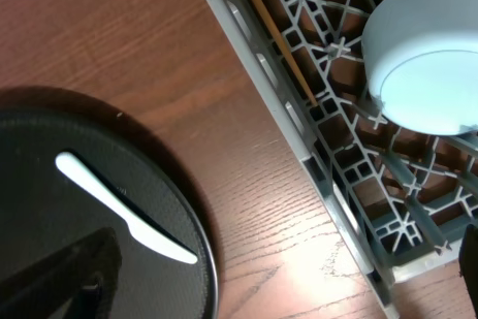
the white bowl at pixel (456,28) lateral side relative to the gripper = right
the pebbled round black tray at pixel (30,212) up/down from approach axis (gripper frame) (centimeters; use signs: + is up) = -15.3
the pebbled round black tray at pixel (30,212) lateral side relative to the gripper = left
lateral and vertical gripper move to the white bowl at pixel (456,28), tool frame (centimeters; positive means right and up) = (9.1, 4.7)
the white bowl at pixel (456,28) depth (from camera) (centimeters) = 18.3
